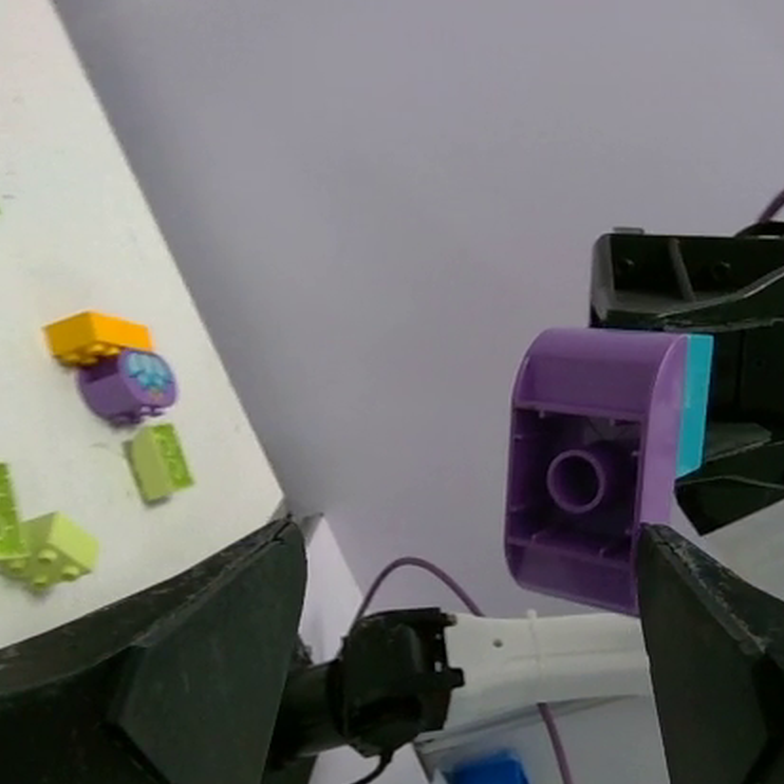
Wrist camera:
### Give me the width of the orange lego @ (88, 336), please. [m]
Approx. 0.027 meters

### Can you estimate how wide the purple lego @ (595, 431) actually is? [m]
Approx. 0.035 meters

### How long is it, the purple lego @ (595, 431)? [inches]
Approx. 2.3 inches

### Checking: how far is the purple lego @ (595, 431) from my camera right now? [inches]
Approx. 6.3 inches

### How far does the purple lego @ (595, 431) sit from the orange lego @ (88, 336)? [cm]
Approx. 40.0 centimeters

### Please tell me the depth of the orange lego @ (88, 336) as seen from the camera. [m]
Approx. 0.449 meters

